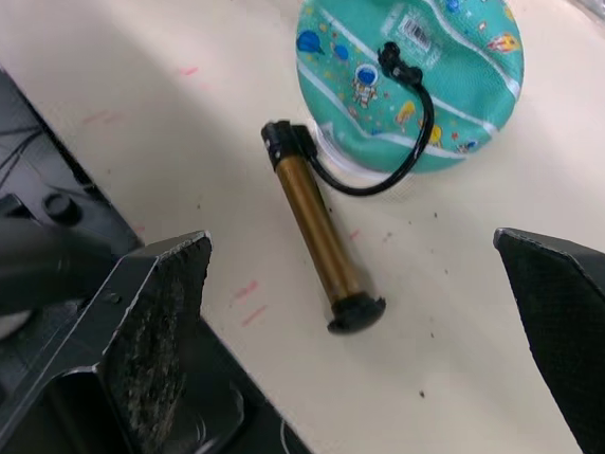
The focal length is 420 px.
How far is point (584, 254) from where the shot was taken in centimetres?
7.5

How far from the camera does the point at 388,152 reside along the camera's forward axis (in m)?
0.289

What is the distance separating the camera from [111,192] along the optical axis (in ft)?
1.101

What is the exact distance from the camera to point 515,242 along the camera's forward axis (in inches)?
3.69

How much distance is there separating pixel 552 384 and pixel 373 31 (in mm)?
303

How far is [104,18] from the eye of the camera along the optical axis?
404 millimetres

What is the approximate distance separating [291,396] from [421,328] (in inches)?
4.27

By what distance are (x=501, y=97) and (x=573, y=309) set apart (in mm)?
234

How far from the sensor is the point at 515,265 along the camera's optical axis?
0.094 metres

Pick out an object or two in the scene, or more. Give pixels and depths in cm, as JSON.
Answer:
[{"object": "pump", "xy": [316, 225], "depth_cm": 31.4}, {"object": "black fitting", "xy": [390, 58], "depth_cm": 30.6}]

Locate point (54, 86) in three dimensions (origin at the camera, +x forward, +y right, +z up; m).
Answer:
(0.367, -0.221, 0.126)

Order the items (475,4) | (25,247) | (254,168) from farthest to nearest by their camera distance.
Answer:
1. (25,247)
2. (254,168)
3. (475,4)

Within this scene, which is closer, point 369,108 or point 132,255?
point 132,255

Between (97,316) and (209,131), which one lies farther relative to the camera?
(209,131)

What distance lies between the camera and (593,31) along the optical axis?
48.5cm

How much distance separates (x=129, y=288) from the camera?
0.223 feet

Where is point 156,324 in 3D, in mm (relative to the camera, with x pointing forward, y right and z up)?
(72, -25, -17)

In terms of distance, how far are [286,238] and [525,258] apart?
9.92 inches
